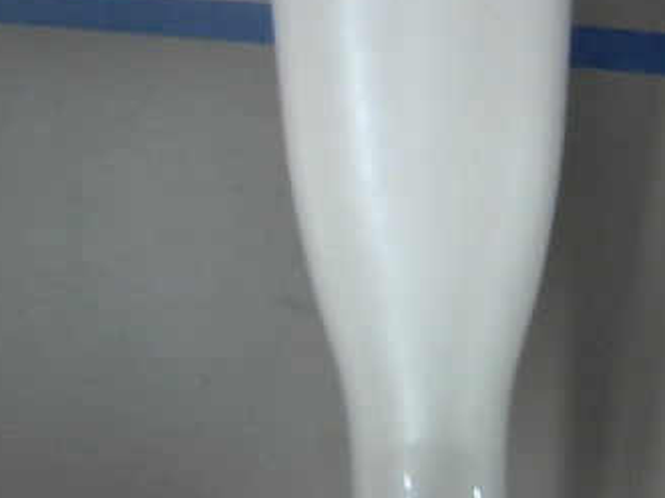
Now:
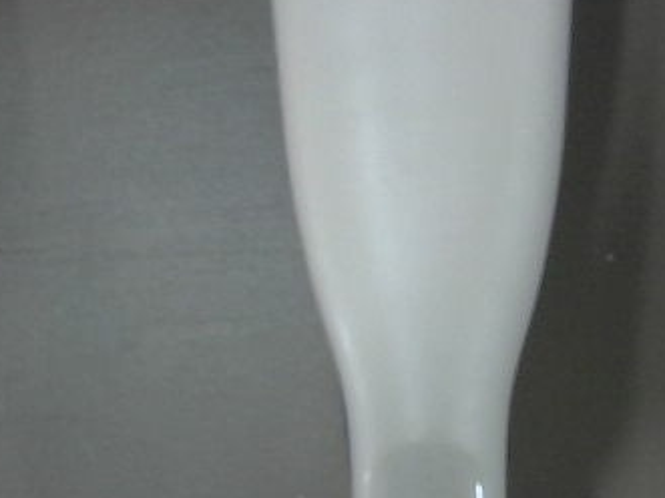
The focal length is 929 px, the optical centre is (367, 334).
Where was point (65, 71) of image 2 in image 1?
out of view
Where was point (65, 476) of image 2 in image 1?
out of view
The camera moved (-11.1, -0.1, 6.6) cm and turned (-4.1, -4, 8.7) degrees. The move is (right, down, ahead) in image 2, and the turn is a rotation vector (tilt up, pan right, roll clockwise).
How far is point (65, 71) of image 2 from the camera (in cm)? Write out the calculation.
In image 1: out of view, so can't triangulate
Depth by eye ≈ 18.7 cm
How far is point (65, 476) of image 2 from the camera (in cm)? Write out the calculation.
In image 1: out of view, so can't triangulate
Depth by eye ≈ 21.8 cm
